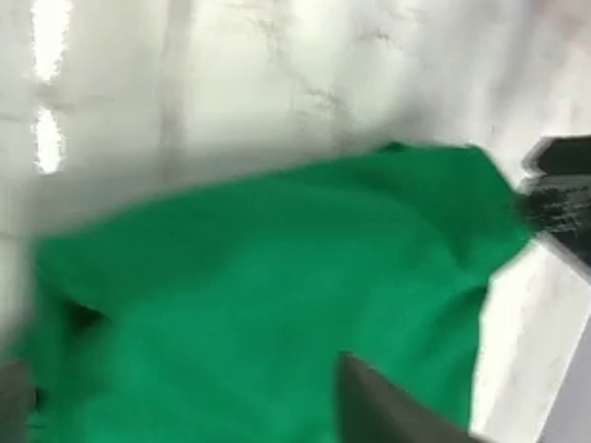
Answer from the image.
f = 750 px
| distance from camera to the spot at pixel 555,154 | 0.316 m |
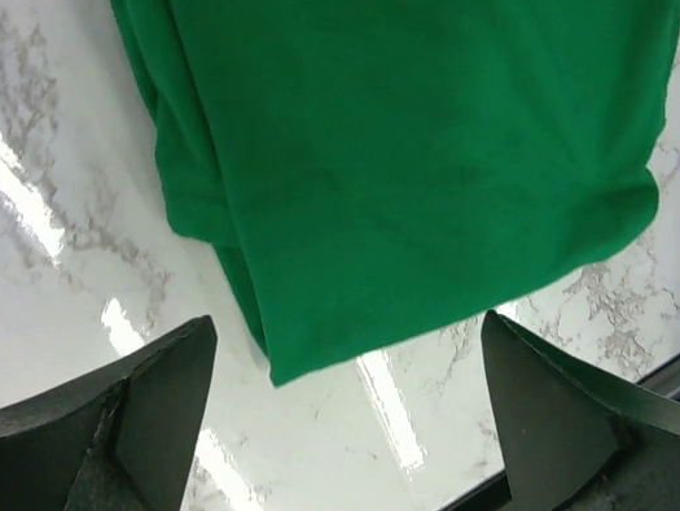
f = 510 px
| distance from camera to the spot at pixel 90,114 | 0.169 m |
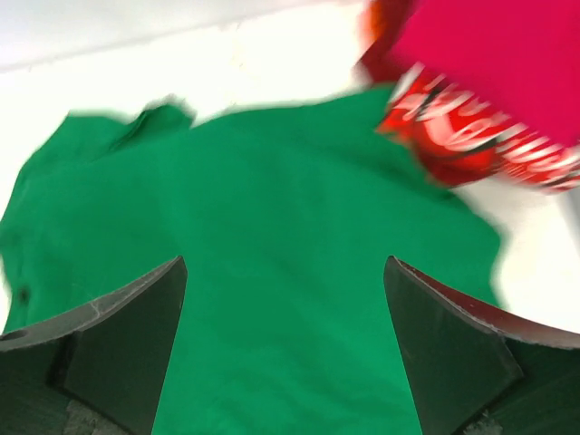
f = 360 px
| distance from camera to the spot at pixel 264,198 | 0.433 m |
